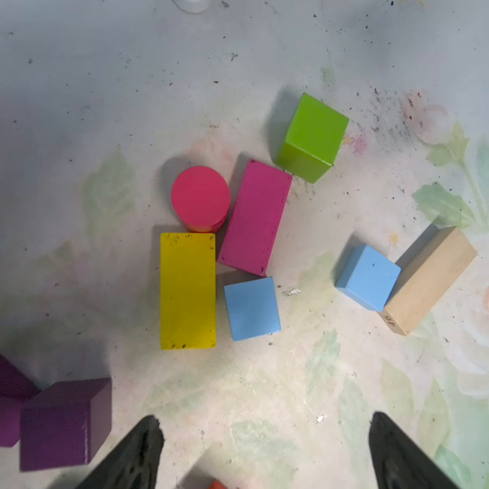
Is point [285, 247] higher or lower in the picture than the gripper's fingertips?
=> Higher
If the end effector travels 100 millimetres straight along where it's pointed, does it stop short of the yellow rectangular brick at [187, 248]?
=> No
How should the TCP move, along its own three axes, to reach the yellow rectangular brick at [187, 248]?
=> 4.1 centimetres to the left, then 2.7 centimetres up, then 7.2 centimetres forward
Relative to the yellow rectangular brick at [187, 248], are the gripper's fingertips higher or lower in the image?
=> Lower
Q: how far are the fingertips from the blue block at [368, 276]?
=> 10.5 centimetres
